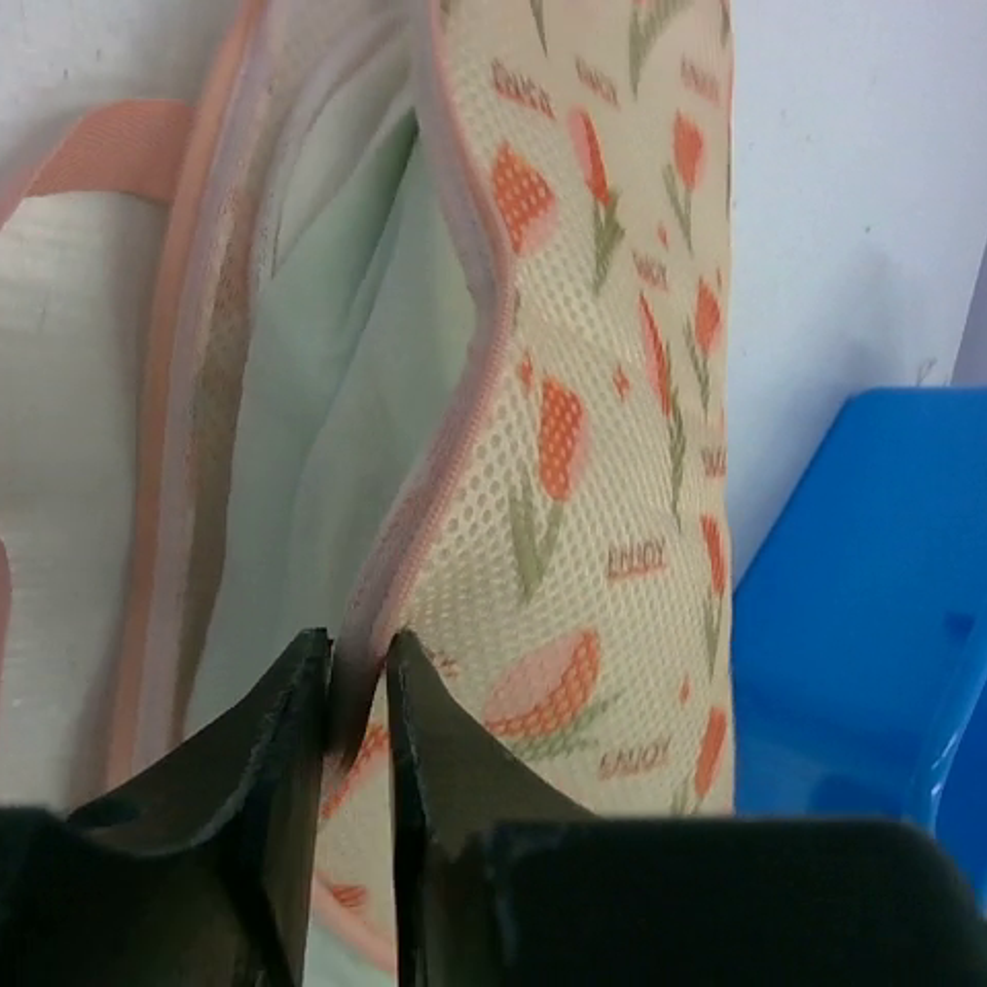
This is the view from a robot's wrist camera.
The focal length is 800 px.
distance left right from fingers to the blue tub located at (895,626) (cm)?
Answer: right 24.3 cm
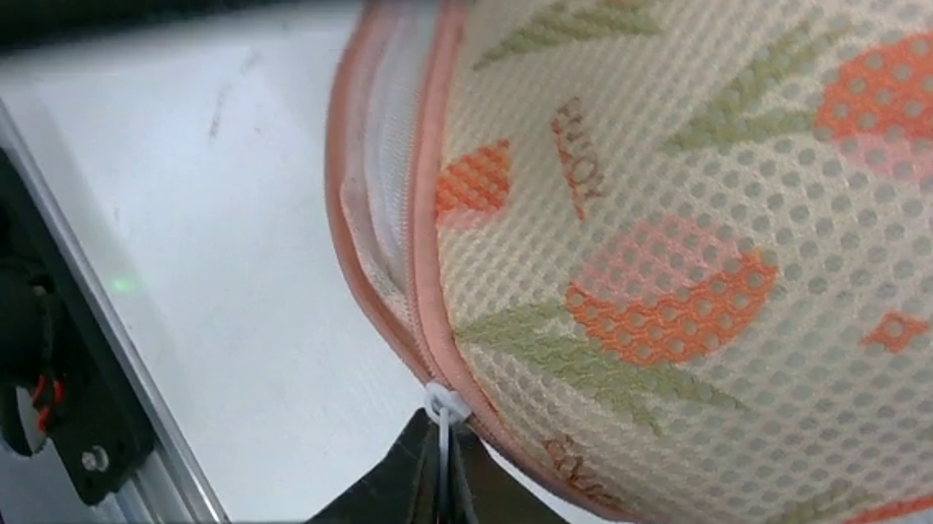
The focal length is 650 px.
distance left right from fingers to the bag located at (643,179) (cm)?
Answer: right 3.2 cm
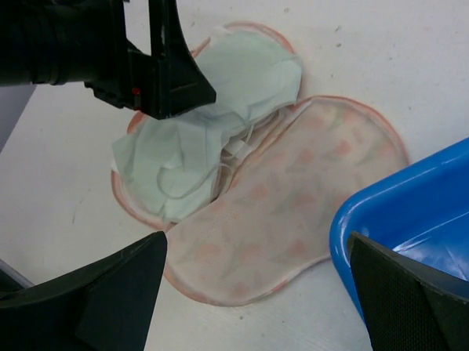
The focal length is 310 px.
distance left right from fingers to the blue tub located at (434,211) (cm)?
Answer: right 17.1 cm
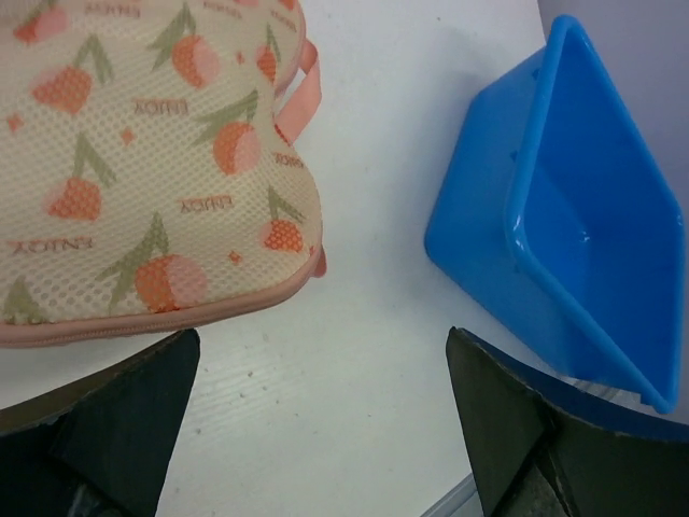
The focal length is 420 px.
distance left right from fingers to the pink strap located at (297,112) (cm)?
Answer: left 2.9 cm
